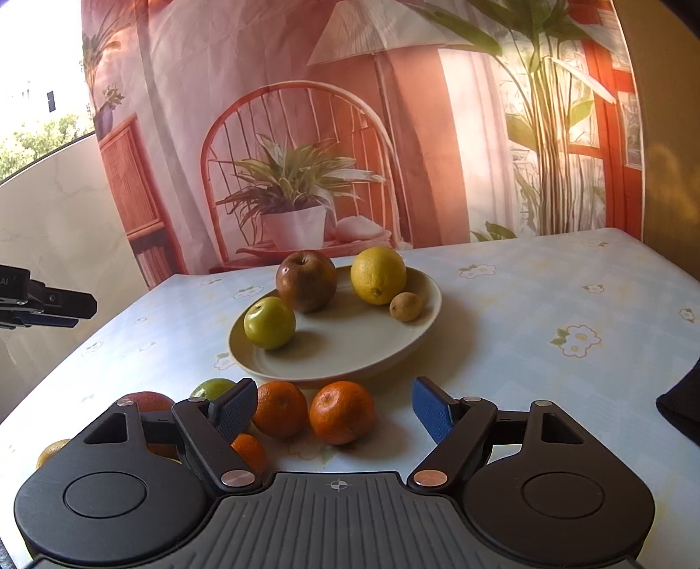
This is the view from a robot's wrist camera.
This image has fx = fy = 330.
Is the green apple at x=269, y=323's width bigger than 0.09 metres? no
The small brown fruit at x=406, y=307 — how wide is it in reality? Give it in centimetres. around 2.9 centimetres
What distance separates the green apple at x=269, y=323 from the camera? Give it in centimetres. around 27.8 centimetres
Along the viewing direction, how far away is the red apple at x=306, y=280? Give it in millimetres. around 317 millimetres
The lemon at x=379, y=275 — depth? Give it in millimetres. around 293 millimetres
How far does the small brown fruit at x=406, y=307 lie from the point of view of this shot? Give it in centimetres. around 27.4 centimetres
